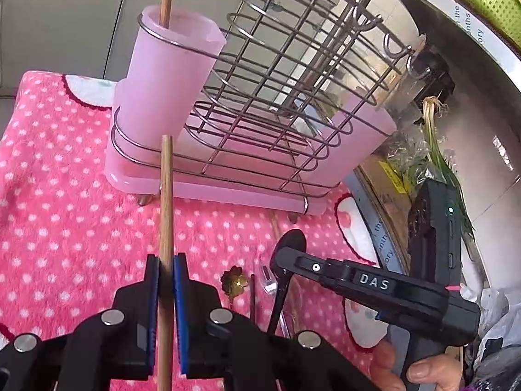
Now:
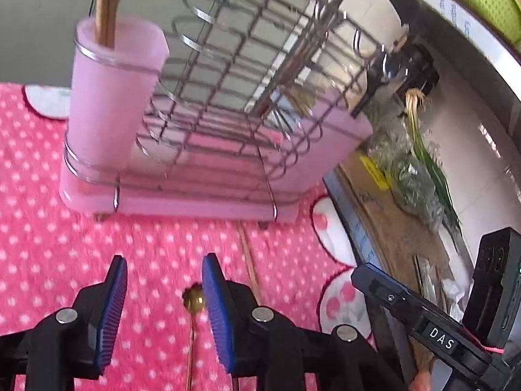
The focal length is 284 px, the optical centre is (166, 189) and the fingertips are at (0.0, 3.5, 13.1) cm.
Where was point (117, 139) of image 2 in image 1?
[169, 121]
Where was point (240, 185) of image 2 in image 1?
[275, 176]
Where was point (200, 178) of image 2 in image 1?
[239, 167]
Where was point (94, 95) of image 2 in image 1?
[153, 75]
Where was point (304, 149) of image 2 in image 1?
[335, 143]
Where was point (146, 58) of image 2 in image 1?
[205, 44]
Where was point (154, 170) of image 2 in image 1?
[199, 155]
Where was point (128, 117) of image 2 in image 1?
[183, 99]
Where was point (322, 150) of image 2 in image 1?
[351, 146]
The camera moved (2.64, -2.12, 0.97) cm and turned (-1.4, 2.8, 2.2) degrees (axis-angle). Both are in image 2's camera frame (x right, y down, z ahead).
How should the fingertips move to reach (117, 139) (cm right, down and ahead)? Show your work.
Same point in image 1: (169, 121)
Lens distortion: small
With the camera's turn undone = (169, 121) rotated by (1.4, -2.8, -2.2) degrees = (152, 114)
Shift in x = 152 - 117 = 35 px
Pixels from centre = 152 - 166 = -14 px
Depth = (focal length * move right - pixels from centre * move ahead) / shift = (284 * 2.64 - (-14) * 0.97) / 35 = (749.76 - (-13.58)) / 35 = 763.34 / 35 = 21.8 cm
Right of the camera ~ -3.9 cm
Down from the camera ~ -3.9 cm
Offset = (right, down, depth) - fingertips = (-3.9, -3.9, 21.8) - (0.0, 3.5, 13.1) = (-3.9, -7.4, 8.7) cm
Between the fingers? no
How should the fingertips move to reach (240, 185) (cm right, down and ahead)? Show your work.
Same point in image 1: (275, 176)
Lens distortion: too large to triangulate
Depth ~ 29.8 cm
Right of the camera ~ 7.9 cm
Down from the camera ~ -0.5 cm
Offset = (right, down, depth) - fingertips = (7.9, -0.5, 29.8) - (0.0, 3.5, 13.1) = (7.9, -4.0, 16.7) cm
Between the fingers? no
